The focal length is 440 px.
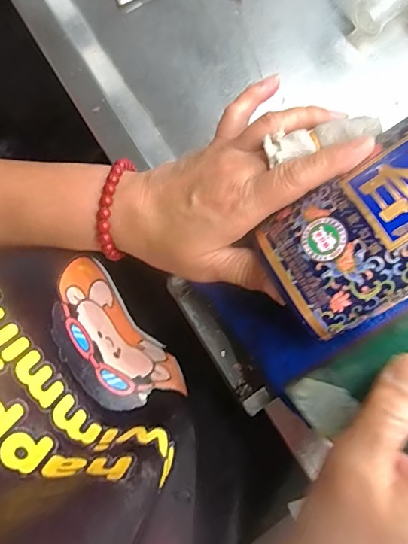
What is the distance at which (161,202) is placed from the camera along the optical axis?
256 millimetres

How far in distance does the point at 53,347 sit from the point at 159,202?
9.5 centimetres

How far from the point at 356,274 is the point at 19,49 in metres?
1.015

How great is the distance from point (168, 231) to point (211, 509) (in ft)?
0.521

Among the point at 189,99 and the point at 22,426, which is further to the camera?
the point at 189,99

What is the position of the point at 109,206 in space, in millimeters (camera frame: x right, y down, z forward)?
(-56, -42, 267)

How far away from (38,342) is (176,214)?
96 mm

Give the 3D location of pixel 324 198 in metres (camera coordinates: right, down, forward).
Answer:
(0.064, -0.040, 0.223)

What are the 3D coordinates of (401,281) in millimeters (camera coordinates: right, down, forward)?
(100, 4, 214)

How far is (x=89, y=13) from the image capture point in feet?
1.158

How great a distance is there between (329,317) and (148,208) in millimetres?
119

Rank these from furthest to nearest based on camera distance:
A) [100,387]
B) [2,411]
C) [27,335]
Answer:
[100,387], [27,335], [2,411]

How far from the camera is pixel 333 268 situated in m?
0.214

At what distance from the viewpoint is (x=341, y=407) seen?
0.242 meters

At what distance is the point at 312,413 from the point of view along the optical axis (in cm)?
25.1

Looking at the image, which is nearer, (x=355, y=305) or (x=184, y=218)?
(x=355, y=305)

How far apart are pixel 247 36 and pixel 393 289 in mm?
255

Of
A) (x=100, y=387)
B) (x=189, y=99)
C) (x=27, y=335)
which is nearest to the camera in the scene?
(x=27, y=335)

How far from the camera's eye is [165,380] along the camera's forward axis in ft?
0.977

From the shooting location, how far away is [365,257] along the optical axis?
209mm

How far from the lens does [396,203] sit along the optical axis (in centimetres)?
20.2

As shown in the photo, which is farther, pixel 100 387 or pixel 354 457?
pixel 100 387

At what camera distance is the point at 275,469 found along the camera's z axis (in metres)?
0.309
